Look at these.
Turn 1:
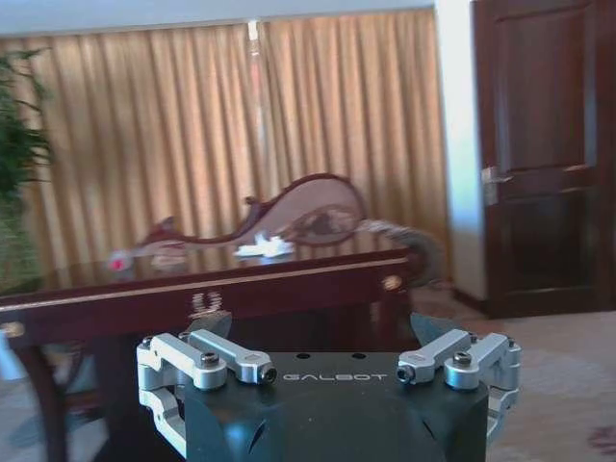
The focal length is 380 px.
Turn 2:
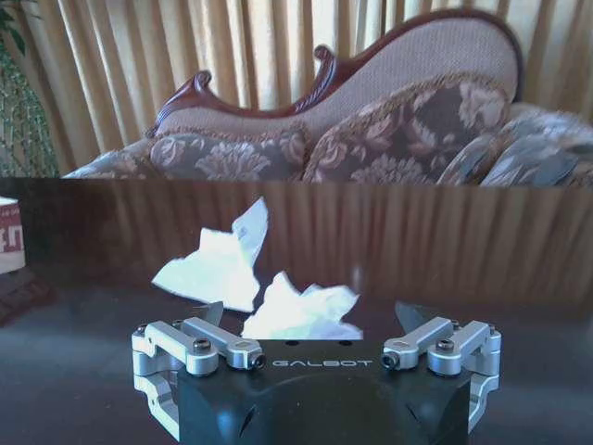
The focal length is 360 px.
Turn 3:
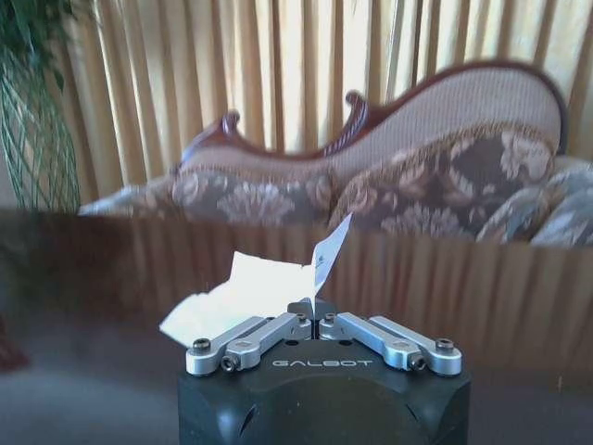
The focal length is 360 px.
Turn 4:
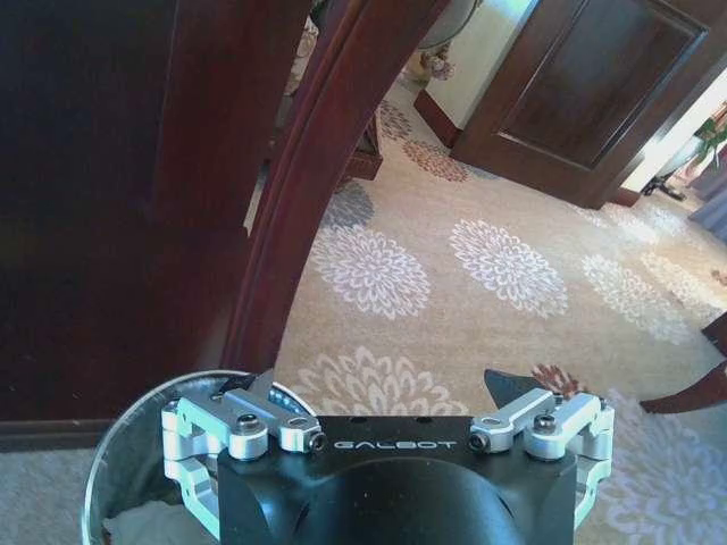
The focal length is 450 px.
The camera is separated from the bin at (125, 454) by 0.45 metres.
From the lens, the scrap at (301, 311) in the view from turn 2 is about 0.25 metres away.
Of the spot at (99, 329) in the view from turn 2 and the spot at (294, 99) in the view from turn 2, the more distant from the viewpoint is the spot at (294, 99) in the view from turn 2.
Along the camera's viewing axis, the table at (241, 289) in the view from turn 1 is 1.07 metres out.
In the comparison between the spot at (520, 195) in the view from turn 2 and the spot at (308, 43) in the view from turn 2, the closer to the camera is the spot at (520, 195) in the view from turn 2.
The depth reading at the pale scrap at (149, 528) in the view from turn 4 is 0.54 metres.
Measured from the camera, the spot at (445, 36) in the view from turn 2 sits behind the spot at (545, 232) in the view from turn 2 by 1.01 metres.
